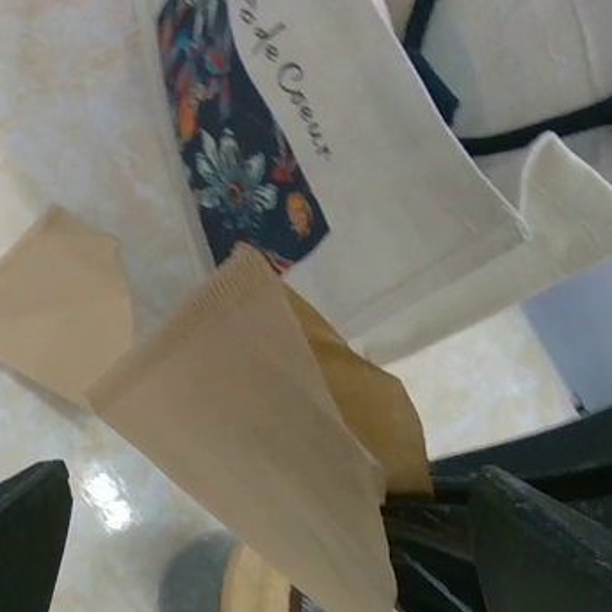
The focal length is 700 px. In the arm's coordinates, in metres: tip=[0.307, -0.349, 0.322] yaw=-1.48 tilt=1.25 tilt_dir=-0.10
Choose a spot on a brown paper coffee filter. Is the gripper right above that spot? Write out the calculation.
Brown paper coffee filter: pixel (47, 314)
Spot straight below the gripper: (16, 576)
Error right in the image ≈ -0.003 m
Error up in the image ≈ 0.155 m
Image right, in the arm's axes = (cos(yaw), sin(yaw)) = (cos(-1.48), sin(-1.48)) = (0.091, -0.996)
Image up, in the arm's axes = (-sin(yaw), cos(yaw)) = (0.996, 0.091)
Move = error right * image right + error up * image up = -0.003 * (0.091, -0.996) + 0.155 * (0.996, 0.091) = (0.154, 0.017) m
Target = tip + move = (0.307, -0.349) + (0.154, 0.017) = (0.461, -0.332) m
Length of the move = sqrt(0.154^2 + 0.017^2) = 0.155 m
Lined up (within 0.02 m)? 0.155 >= 0.02, so no
